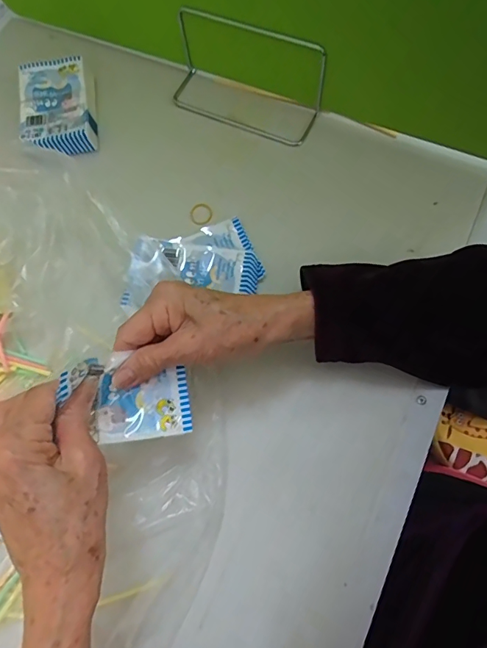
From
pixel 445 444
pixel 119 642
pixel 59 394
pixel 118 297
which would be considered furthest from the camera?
pixel 445 444

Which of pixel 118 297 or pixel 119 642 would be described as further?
pixel 118 297

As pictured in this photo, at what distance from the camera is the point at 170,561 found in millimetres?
325

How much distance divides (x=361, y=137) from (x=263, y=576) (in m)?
0.396

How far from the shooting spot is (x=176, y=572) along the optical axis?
0.324 meters

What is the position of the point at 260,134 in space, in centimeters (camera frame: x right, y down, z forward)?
(1.7, -19.0, 45.2)

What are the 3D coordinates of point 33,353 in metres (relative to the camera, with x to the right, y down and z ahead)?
(-0.177, 0.025, 0.380)

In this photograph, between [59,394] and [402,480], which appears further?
[402,480]

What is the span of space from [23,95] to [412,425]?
0.481 meters

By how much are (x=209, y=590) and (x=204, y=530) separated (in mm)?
43

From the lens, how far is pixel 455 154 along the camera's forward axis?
42.3cm

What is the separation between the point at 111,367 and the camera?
29.9 cm

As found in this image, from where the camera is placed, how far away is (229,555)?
33.6cm

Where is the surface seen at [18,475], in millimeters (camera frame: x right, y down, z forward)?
(-113, 76, 226)

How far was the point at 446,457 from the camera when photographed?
674mm

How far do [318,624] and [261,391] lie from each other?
0.167 m

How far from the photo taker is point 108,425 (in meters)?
0.302

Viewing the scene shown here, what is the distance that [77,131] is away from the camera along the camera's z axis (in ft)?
1.429

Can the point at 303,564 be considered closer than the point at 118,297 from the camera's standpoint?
Yes

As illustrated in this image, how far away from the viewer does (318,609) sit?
31.8 centimetres

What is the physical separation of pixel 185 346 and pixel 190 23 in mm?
355

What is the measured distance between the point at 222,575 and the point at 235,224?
0.289m

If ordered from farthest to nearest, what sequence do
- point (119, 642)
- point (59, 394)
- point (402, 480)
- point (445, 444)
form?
point (445, 444), point (402, 480), point (119, 642), point (59, 394)
